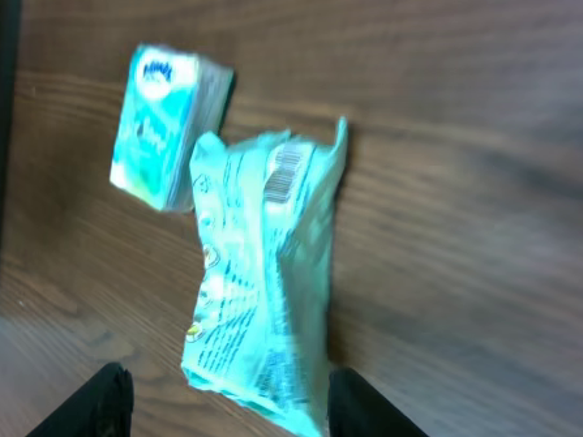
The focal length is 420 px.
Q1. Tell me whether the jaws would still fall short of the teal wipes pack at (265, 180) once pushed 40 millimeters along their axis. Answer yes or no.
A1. yes

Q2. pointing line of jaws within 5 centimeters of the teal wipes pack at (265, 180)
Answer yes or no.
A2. yes

